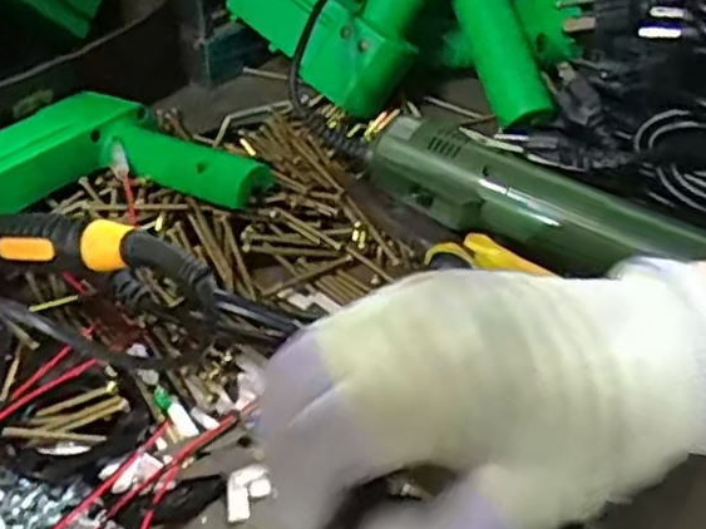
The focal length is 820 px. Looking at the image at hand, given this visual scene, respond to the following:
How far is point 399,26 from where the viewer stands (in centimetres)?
52.4

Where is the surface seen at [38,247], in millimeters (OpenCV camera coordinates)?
(-102, -5, 261)

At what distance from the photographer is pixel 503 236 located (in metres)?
0.401

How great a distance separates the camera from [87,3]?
51.6 centimetres

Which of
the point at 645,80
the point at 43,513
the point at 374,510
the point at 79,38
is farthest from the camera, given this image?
the point at 79,38

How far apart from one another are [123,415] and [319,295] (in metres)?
0.114

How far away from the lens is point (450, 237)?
410 millimetres

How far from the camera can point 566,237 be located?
1.280 ft

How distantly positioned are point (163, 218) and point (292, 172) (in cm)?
7.7

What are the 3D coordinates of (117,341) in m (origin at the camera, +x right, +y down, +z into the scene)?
(-0.104, 0.034, 0.356)

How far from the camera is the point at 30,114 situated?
460 millimetres

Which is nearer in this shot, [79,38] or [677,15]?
[677,15]

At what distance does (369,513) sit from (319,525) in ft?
0.099

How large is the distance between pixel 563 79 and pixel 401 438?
1.105ft

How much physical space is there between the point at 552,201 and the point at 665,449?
182 millimetres

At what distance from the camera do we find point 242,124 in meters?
0.498

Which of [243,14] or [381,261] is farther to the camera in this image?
[243,14]

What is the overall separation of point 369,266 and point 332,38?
0.522ft

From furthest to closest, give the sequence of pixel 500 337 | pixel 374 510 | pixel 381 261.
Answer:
pixel 381 261, pixel 374 510, pixel 500 337

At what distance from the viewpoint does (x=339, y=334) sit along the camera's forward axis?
0.751 feet

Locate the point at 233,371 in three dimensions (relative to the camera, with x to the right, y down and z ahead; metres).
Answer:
(-0.052, 0.047, 0.356)

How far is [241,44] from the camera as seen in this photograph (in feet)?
1.808
